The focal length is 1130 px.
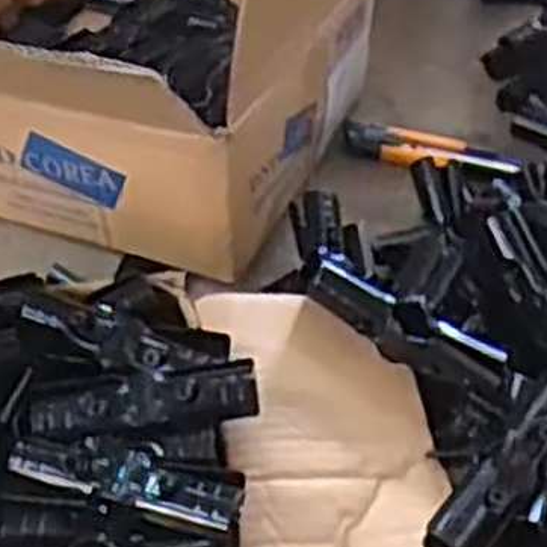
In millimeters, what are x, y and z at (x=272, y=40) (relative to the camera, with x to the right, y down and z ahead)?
(-1, -154, 745)

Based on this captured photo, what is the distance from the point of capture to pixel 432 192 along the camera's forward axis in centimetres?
86.9

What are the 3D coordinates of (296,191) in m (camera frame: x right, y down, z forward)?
(0.018, -0.064, 0.886)

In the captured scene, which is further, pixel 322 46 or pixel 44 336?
pixel 322 46

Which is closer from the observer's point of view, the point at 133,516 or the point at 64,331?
the point at 133,516

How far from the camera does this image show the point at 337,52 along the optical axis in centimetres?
89.4

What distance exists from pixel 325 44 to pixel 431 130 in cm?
18.5

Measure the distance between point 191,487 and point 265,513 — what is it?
6.0 cm

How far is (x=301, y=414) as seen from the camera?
26.99 inches

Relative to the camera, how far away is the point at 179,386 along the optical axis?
0.64 metres

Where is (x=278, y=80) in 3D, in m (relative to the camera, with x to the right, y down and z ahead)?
(0.003, -0.134, 0.785)

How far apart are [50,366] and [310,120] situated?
12.08 inches

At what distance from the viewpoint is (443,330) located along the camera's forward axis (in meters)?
0.73

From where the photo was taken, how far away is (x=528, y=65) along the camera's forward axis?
1024mm

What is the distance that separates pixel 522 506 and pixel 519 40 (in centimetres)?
51.1

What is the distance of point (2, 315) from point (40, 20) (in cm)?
43.4

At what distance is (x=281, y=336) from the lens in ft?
2.36

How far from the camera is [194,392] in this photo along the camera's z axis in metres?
0.64

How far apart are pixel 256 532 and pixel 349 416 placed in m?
0.10

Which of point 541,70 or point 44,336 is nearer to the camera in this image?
point 44,336

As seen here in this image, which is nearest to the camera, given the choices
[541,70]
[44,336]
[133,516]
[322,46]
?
[133,516]

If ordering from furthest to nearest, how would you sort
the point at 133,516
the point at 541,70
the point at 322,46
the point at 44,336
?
the point at 541,70, the point at 322,46, the point at 44,336, the point at 133,516

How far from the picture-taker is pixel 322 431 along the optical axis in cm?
68.4
